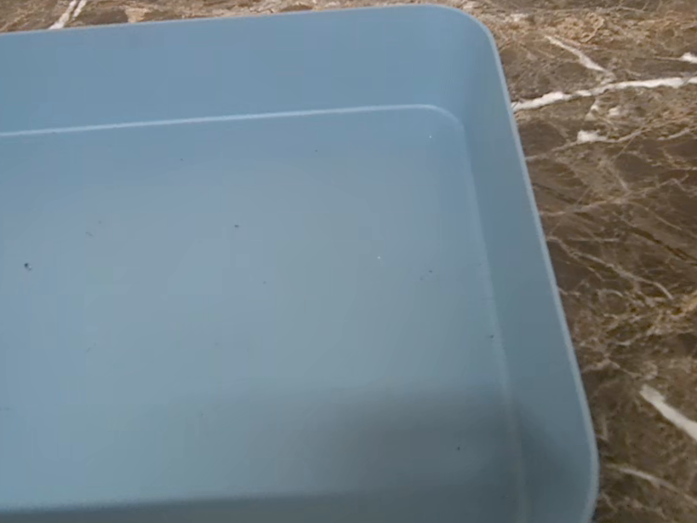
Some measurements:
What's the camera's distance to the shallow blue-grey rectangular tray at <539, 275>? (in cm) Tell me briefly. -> Approximately 14.9cm.
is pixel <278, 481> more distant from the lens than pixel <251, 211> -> Nope
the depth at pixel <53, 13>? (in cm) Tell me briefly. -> Looks like 31.2cm.
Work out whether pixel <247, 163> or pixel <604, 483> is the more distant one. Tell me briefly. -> Farther: pixel <247, 163>
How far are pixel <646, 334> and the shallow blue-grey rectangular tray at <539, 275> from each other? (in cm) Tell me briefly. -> I get 5.6cm.
